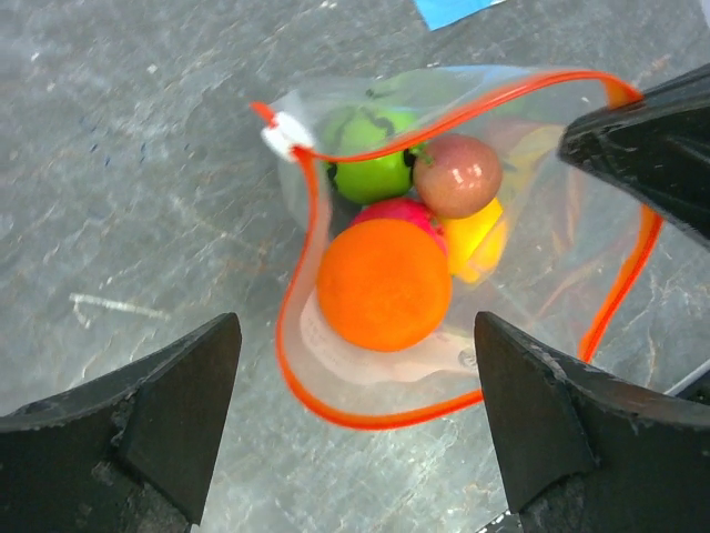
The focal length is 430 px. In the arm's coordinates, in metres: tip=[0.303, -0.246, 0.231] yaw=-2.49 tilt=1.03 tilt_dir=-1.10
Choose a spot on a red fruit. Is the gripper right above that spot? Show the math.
Red fruit: pixel (457, 171)
Spot straight below the gripper: (283, 320)
Error right in the picture ≈ 0.100 m
Error up in the picture ≈ 0.097 m
Picture right, in the arm's axes = (cos(yaw), sin(yaw)) = (cos(-2.49), sin(-2.49)) = (-0.795, -0.606)
Picture up, in the arm's axes = (-sin(yaw), cos(yaw)) = (0.606, -0.795)
Move = error right * picture right + error up * picture up = 0.100 * (-0.795, -0.606) + 0.097 * (0.606, -0.795) = (-0.021, -0.138) m
Goal = tip + move = (0.303, -0.246) + (-0.021, -0.138) = (0.282, -0.384) m
Distance to move = sqrt((-0.021)^2 + (-0.138)^2) = 0.140 m
Lined up (within 0.02 m)? 0.140 >= 0.02, so no
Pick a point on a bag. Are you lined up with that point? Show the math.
Bag: pixel (566, 249)
Spot straight below the gripper: (283, 320)
Error right in the picture ≈ 0.284 m
Error up in the picture ≈ 0.069 m
Picture right, in the arm's axes = (cos(yaw), sin(yaw)) = (cos(-2.49), sin(-2.49)) = (-0.795, -0.606)
Picture up, in the arm's axes = (-sin(yaw), cos(yaw)) = (0.606, -0.795)
Move = error right * picture right + error up * picture up = 0.284 * (-0.795, -0.606) + 0.069 * (0.606, -0.795) = (-0.184, -0.227) m
Goal = tip + move = (0.303, -0.246) + (-0.184, -0.227) = (0.119, -0.473) m
Distance to move = sqrt((-0.184)^2 + (-0.227)^2) = 0.292 m
Lined up (within 0.02 m)? 0.292 >= 0.02, so no
